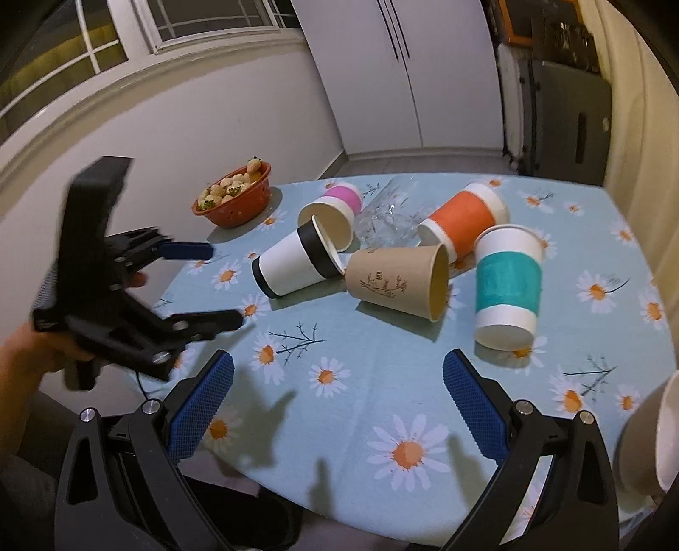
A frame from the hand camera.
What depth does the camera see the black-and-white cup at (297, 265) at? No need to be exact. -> 28 centimetres
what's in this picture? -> A gripper's two jaws reach over a flowered tablecloth with several paper cups, some crinkled clear plastic and a small basket, while a hand holds another gripper on the left.
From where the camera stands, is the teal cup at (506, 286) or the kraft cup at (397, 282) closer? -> the teal cup
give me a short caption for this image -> Paper cups scattered on a floral-covered table, seen from a gripper's camera.
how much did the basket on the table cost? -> Can't tell its price from a photo.
